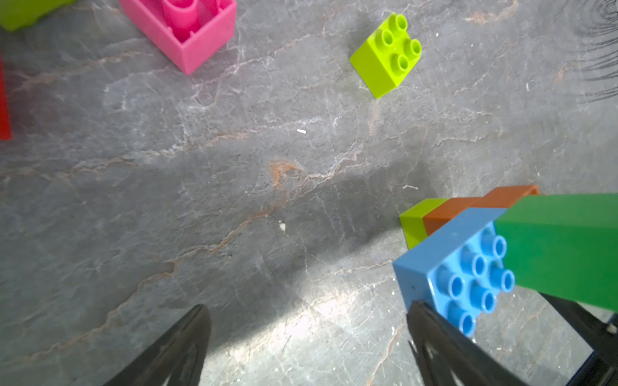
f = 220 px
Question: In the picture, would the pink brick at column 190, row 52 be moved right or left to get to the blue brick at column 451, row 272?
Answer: Right.

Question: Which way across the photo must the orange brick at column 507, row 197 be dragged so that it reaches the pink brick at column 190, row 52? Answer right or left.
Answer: Left.

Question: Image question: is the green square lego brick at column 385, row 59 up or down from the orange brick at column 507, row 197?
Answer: Up.

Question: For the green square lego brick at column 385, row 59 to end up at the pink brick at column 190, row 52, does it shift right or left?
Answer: Left.

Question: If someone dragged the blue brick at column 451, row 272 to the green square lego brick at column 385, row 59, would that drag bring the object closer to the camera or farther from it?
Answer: Farther.

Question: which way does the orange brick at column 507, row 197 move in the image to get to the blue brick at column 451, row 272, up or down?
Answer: Down.

